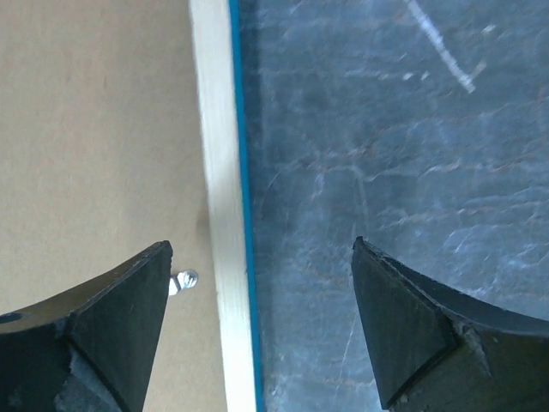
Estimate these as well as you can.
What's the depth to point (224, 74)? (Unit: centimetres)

roughly 15.3 centimetres

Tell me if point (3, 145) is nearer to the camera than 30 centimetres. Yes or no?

yes

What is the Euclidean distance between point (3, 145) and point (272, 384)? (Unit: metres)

roughly 0.181 metres

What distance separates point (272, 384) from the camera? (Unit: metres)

roughly 0.203 metres

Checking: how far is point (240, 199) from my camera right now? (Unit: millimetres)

roughly 166 millimetres

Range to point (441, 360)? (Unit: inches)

roughly 2.9 inches

